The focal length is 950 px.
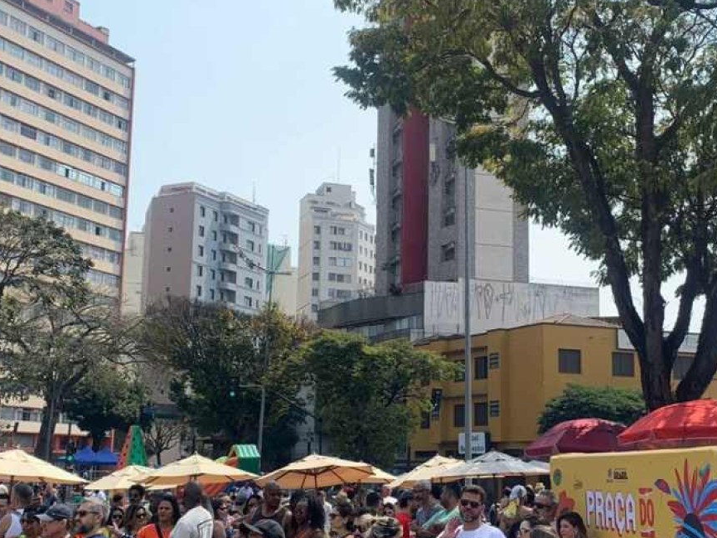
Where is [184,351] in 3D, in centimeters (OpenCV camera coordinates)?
(-959, 461, 5261)

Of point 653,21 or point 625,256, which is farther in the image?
point 625,256

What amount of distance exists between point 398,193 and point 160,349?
23.6m

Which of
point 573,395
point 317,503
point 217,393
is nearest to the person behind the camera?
point 317,503

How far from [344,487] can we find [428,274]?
4195 centimetres

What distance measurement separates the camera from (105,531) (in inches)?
321

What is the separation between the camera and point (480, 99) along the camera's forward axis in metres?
14.7

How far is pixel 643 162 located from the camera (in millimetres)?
12879

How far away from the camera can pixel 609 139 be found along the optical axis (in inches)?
545

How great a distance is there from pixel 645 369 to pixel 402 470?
40428 millimetres

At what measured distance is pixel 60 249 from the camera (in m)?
33.2

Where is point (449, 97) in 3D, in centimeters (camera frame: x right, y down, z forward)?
(140, -261, 1452)

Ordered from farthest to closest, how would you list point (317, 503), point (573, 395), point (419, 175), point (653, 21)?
point (419, 175), point (573, 395), point (653, 21), point (317, 503)

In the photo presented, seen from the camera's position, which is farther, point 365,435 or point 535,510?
point 365,435

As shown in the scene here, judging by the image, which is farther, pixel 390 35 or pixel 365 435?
pixel 365 435

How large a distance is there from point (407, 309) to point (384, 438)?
12594 millimetres

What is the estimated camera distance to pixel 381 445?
4624cm

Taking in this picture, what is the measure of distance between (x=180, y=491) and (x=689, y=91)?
315 inches

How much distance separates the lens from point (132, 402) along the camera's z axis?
59.8 metres

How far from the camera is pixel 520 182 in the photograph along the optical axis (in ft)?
49.7

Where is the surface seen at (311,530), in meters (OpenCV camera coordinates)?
(-0.44, 2.44, 8.73)

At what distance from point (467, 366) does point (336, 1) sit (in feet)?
40.4

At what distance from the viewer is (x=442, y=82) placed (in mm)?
14391
